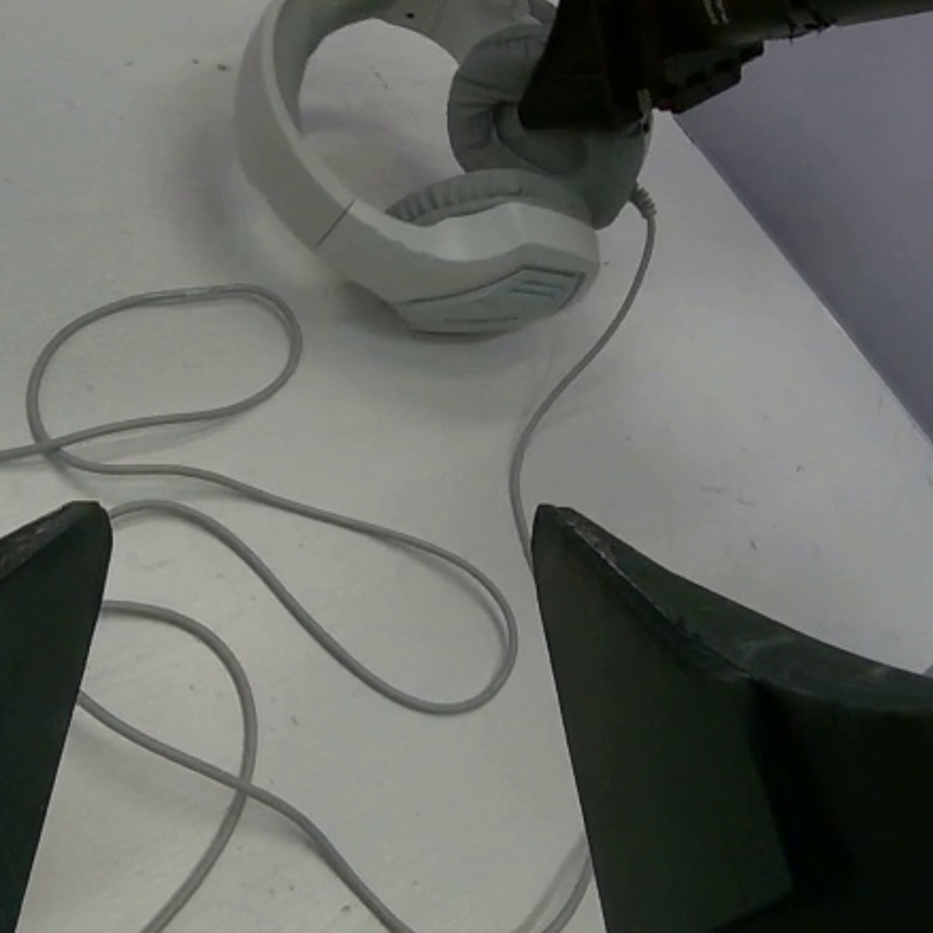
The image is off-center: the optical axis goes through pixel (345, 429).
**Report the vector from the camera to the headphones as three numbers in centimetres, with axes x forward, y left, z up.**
[37.2, -6.1, 7.9]

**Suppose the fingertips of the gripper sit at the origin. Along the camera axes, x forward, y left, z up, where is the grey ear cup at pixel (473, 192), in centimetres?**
[23.5, -6.4, 12.6]

